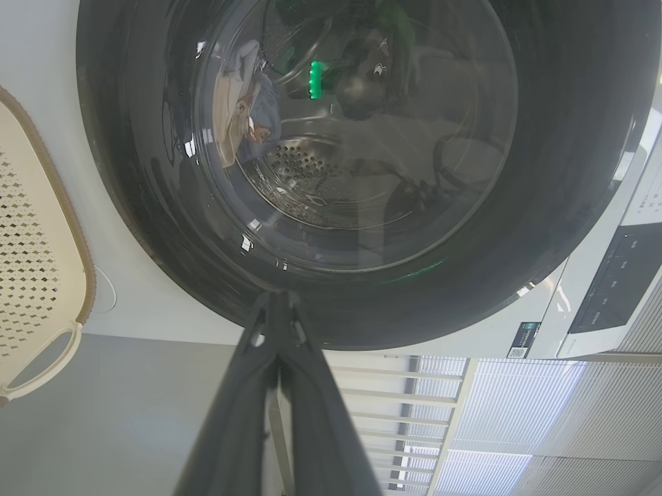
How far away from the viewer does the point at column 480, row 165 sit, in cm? Approx. 32.6 cm.
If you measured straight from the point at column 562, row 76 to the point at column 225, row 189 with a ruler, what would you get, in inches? Approx. 12.4 in.
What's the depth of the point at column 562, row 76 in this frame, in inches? Approx. 10.3 in.
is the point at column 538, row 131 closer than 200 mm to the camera Nope.
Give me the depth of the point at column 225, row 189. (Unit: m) Approx. 0.368 m.
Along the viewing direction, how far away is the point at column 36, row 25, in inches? Approx. 10.5 in.
